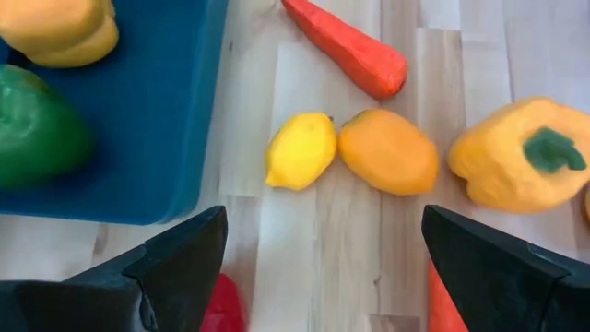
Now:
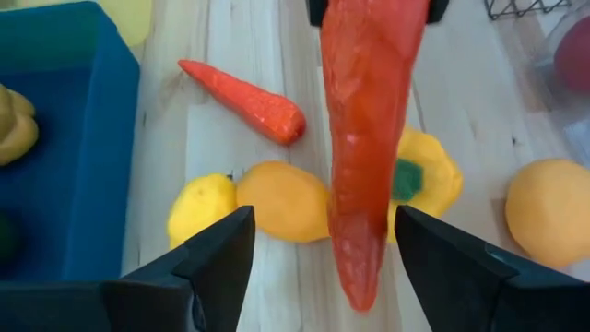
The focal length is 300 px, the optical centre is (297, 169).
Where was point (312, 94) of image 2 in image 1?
[410, 54]
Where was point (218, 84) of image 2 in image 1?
[321, 22]
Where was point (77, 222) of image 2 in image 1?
[188, 134]
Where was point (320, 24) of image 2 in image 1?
moved
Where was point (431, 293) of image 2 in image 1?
on the gripper
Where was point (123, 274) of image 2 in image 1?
[200, 200]
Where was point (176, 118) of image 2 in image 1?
[266, 51]
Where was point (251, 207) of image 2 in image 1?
on the gripper
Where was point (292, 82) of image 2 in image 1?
[390, 37]
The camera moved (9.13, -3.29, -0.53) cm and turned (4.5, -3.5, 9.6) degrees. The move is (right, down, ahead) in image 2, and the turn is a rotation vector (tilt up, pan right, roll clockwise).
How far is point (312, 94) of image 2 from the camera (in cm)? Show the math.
Match in image 1: (410, 54)
Lens distortion: small
With the camera's turn undone = (410, 54) rotated by (-4.5, 3.5, -9.6) degrees = (409, 59)
Shift in x = 409 - 312 = 97 px
Pixels from centre = 409 - 297 = 112 px
Depth = (focal length * move right - pixels from centre * move ahead) / shift = (300 * 9.13 - 112 * (-0.53)) / 97 = (2739 - (-59.36)) / 97 = 2798.36 / 97 = 28.8 cm
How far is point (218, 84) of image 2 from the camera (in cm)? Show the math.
Match in image 1: (321, 22)
Lens distortion: small
With the camera's turn undone = (321, 22) rotated by (-4.5, 3.5, -9.6) degrees = (316, 46)
Shift in x = 316 - 218 = 98 px
Pixels from centre = 316 - 297 = 19 px
Depth = (focal length * move right - pixels from centre * move ahead) / shift = (300 * 9.13 - 19 * (-0.53)) / 98 = (2739 - (-10.07)) / 98 = 2749.07 / 98 = 28.1 cm
